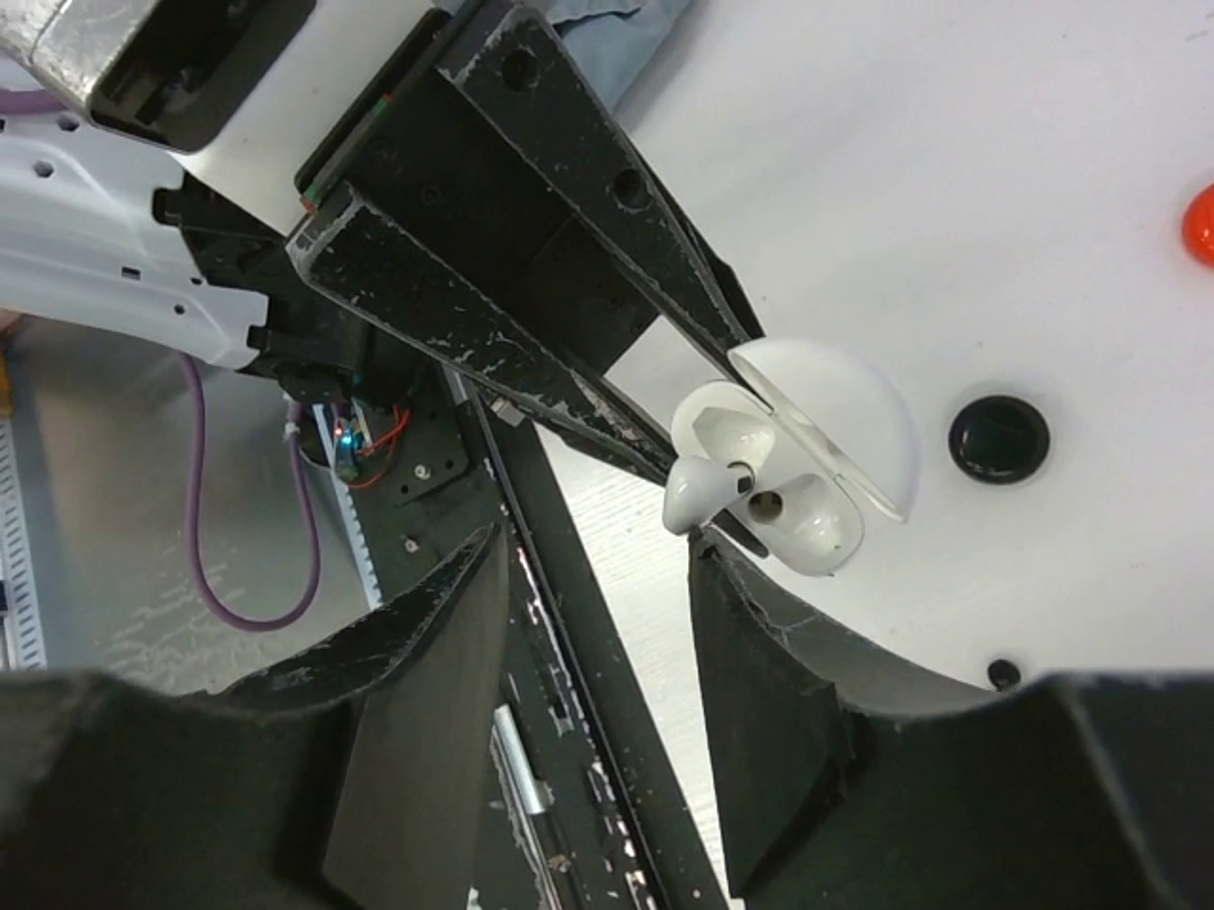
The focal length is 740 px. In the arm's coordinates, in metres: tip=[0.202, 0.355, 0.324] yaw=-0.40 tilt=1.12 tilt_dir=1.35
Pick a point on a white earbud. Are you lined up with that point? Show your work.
White earbud: pixel (702, 488)
Going straight down, the gripper lands at: (785, 585)
Error right in the picture: about 0.022 m (measured parallel to the ground, though from here the point appears left of the landing spot)
Error up in the picture: about 0.010 m
Picture right, in the arm's axes = (cos(yaw), sin(yaw)) = (cos(-0.40), sin(-0.40)) = (0.921, -0.389)
Picture up, in the arm's axes = (-sin(yaw), cos(yaw)) = (0.389, 0.921)
Move = error right * picture right + error up * picture up = 0.022 * (0.921, -0.389) + 0.010 * (0.389, 0.921) = (0.024, 0.001) m
New position = tip + move = (0.202, 0.355) + (0.024, 0.001) = (0.226, 0.356) m
Distance to move = sqrt(0.024^2 + 0.001^2) = 0.024 m
Lined up (within 0.02 m)? 0.024 >= 0.02, so no
